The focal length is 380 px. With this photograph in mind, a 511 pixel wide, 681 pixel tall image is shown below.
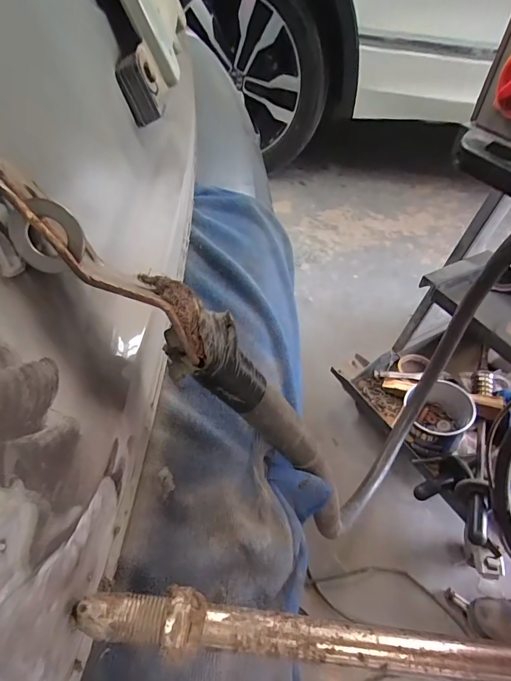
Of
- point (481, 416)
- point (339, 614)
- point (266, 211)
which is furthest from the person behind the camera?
point (481, 416)

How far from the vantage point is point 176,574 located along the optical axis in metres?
0.17

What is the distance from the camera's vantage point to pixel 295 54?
1643 mm

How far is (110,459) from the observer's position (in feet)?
0.51

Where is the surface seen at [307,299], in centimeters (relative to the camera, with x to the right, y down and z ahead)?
(18.0, -12.8, 133.9)

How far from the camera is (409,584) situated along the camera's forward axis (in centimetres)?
71.0

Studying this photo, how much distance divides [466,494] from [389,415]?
0.764 ft

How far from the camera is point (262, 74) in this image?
1696 millimetres

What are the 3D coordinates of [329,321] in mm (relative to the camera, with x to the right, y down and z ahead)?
(240, -51, 1243)

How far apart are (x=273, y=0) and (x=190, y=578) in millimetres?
1907

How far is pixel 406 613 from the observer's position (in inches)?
25.99

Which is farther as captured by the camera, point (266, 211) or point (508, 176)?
point (508, 176)

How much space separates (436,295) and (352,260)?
80.7 cm

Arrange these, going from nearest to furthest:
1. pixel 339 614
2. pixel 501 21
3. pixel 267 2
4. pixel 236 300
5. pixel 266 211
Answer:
pixel 236 300 < pixel 266 211 < pixel 339 614 < pixel 501 21 < pixel 267 2

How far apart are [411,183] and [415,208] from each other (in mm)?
216

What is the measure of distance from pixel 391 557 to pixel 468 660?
755 millimetres

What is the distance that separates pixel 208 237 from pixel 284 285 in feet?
0.26

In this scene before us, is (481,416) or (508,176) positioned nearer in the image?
(508,176)

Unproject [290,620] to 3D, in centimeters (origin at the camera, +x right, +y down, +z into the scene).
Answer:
(1.3, 10.0, 12.4)

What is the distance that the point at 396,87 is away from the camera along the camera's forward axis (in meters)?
1.56

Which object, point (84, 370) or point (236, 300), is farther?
point (236, 300)

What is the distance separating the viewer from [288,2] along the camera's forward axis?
61.44 inches

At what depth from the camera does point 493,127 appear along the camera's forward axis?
1.775 feet
